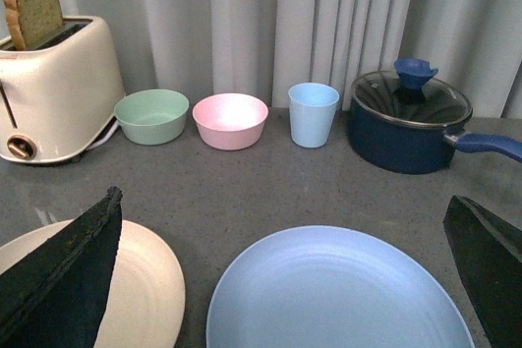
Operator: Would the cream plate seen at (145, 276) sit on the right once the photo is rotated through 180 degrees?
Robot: Yes.
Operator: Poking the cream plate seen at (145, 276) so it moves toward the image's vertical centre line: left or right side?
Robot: Left.
